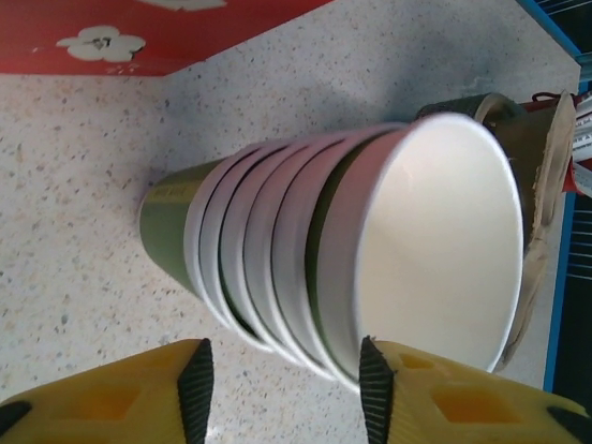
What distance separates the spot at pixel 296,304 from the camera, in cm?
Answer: 11.7 centimetres
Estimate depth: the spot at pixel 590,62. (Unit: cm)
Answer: 71.2 centimetres
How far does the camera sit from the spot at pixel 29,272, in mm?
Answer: 218 millimetres
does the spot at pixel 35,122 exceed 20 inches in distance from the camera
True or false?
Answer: false
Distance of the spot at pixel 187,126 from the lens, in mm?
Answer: 268 millimetres
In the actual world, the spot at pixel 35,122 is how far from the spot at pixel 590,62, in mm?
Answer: 839 millimetres
